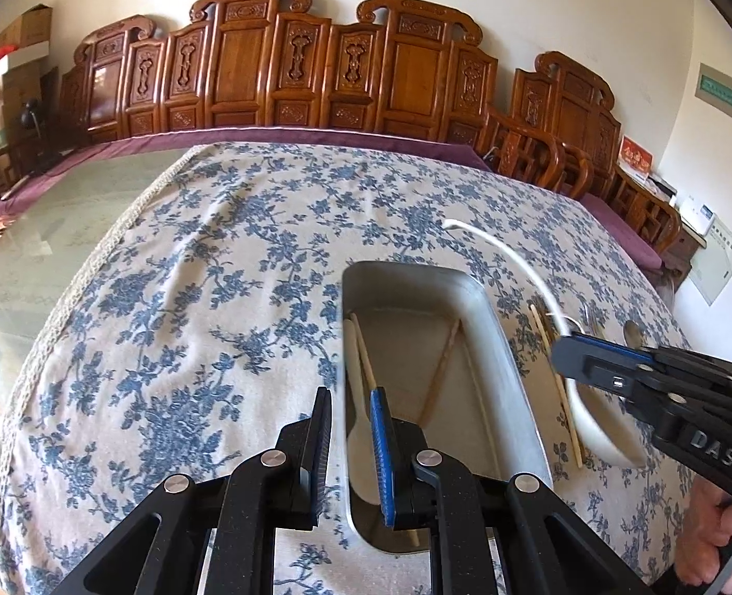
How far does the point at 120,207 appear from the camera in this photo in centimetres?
37.3

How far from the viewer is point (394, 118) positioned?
1141mm

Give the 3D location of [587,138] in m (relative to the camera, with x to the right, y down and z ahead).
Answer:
(1.112, -0.812, 1.161)

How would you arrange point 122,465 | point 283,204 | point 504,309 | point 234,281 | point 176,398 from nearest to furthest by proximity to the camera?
point 122,465
point 176,398
point 234,281
point 504,309
point 283,204

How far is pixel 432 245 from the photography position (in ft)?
1.262

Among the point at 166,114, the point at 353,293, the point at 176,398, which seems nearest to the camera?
the point at 176,398

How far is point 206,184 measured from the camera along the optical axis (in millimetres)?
438

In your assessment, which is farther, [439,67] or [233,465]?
[439,67]

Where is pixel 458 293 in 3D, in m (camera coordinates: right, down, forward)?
(0.083, -0.004, 0.278)

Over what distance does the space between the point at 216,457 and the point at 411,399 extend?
0.147 meters

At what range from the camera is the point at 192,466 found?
16.4cm

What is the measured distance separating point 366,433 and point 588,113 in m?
1.750

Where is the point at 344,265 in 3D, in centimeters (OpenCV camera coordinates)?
(-2.2, -3.4, 33.4)

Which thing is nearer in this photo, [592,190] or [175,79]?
[175,79]

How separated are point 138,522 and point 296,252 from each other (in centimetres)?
31.2

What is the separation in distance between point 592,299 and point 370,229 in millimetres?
336

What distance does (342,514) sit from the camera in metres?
0.162

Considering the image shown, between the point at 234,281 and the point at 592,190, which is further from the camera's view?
the point at 592,190

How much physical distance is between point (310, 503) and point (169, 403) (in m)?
0.188

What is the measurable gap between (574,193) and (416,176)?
612 millimetres

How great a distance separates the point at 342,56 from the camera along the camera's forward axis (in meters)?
0.989

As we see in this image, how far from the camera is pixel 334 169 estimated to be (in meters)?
0.524

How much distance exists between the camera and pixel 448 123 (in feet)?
3.787
